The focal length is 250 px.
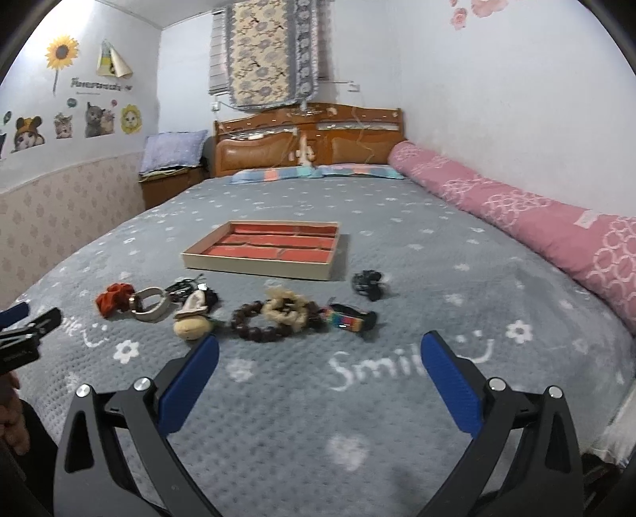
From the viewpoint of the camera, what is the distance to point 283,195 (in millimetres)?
1160

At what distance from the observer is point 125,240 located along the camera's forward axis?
68.3 centimetres

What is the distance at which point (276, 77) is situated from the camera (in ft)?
5.753

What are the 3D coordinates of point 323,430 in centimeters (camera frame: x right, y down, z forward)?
(0.5, 15.7, 18.8)

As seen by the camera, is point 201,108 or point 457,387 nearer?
point 457,387

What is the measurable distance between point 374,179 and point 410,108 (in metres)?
0.901

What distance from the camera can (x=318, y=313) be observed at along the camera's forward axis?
1.091 feet

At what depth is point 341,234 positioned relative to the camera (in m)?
0.646

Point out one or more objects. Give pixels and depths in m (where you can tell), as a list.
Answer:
- cream scrunchie (283, 308)
- rainbow band (348, 319)
- white watch (150, 303)
- rolled pink quilt (536, 222)
- yellow plush clip (191, 327): 0.271 m
- orange scrunchie (110, 298): 0.306 m

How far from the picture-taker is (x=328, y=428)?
7.45 inches

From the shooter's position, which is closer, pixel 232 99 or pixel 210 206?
pixel 210 206

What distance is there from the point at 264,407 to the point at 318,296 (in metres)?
0.215

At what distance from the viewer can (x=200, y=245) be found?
21.64 inches

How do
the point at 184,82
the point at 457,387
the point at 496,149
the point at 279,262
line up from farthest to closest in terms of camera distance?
the point at 184,82, the point at 496,149, the point at 279,262, the point at 457,387

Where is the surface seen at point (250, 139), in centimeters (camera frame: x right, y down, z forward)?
(-62.4, -111.1, 198.0)

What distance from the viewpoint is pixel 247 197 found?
3.896ft

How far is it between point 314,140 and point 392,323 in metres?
2.016

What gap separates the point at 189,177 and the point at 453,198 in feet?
6.486
